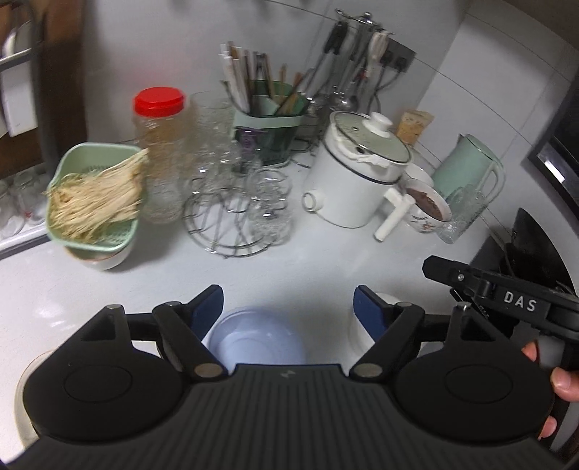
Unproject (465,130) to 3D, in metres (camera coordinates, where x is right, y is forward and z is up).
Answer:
(0.670, 0.821, 0.366)

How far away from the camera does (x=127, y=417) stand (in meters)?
0.038

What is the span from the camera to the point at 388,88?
771 millimetres

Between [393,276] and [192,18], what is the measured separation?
0.610 meters

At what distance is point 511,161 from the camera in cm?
70.5

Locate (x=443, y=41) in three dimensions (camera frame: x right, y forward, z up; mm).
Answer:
(574, 702, 690)

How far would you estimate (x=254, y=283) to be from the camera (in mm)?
399

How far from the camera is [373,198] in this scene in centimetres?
48.6

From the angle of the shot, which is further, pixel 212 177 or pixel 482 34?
pixel 482 34

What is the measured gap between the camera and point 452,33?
0.688 m

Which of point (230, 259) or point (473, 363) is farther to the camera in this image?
point (230, 259)

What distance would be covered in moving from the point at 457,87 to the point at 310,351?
40.48 inches

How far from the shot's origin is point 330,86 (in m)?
0.568

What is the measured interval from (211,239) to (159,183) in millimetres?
126

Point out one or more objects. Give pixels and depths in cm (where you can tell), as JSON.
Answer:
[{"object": "white bowl", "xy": [358, 331]}, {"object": "red-lidded jar", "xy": [159, 152], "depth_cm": 32.2}, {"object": "pale blue bowl", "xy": [253, 342], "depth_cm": 33.6}, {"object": "white cooker", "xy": [358, 181], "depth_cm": 45.5}, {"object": "chopstick holder", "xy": [268, 123], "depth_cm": 48.9}]

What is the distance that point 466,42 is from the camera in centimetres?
67.1

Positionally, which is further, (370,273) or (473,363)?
(370,273)

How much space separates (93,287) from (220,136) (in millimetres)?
295
